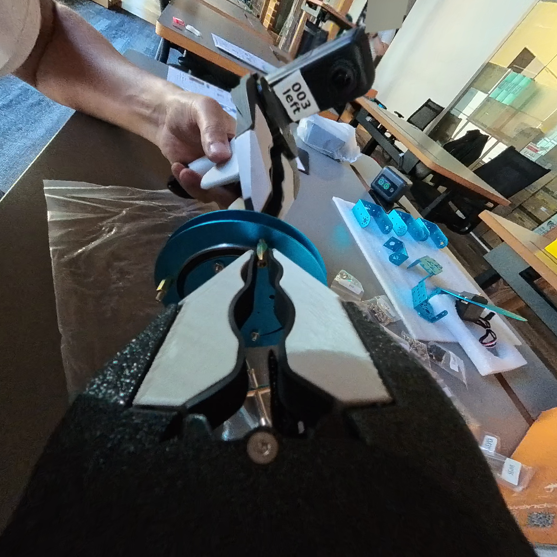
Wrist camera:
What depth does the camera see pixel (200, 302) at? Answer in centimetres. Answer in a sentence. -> The distance between the lens and pixel (200, 302) is 9.5 cm.
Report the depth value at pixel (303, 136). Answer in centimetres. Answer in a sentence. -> Looking through the camera, pixel (303, 136) is about 68.0 cm away.
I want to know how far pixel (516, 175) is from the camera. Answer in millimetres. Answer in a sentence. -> Pixel (516, 175) is at a depth of 2140 mm.
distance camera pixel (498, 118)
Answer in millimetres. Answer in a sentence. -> From the viewpoint of this photo, pixel (498, 118) is 4053 mm away.
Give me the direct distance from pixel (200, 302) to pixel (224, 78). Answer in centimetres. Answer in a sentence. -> The real-world distance between pixel (200, 302) and pixel (224, 78) is approximately 127.2 cm.
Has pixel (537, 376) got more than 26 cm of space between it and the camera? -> yep
